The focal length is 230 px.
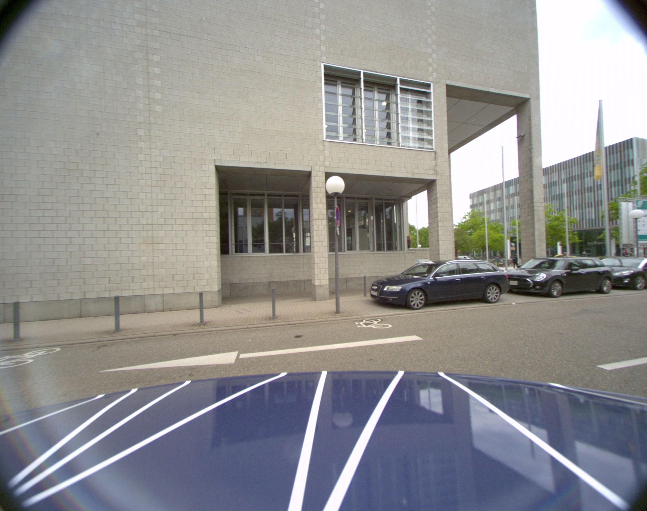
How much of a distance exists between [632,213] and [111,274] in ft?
95.9

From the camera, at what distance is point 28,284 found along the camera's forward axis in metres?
6.34

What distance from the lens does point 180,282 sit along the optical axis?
726cm

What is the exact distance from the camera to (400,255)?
39.5ft

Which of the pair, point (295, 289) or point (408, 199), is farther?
point (408, 199)

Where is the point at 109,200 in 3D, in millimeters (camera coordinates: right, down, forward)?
(-6440, -1716, 6797)

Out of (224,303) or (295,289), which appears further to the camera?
(295,289)

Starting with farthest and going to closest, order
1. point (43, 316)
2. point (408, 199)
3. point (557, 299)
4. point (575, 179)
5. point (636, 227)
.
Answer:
point (575, 179) > point (636, 227) > point (408, 199) > point (557, 299) > point (43, 316)

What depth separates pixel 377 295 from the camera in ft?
23.4

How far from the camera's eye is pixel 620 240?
16.3 meters

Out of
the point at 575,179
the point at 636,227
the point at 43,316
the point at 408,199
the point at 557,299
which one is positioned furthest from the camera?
the point at 575,179

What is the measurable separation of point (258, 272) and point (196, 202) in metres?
3.86

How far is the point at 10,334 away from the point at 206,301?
446cm

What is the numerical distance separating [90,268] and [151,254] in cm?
162

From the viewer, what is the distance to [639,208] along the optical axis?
15928 mm

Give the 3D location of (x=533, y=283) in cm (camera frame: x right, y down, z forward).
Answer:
(764, 91, 832)

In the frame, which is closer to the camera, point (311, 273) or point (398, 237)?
point (311, 273)

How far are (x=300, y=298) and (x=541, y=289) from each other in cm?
892

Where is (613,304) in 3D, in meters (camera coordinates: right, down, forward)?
(9.87, 1.57, 7.77)

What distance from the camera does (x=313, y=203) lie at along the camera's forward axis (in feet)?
27.2

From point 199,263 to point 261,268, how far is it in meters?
3.21

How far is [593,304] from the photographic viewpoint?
782 centimetres

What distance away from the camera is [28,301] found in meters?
6.33
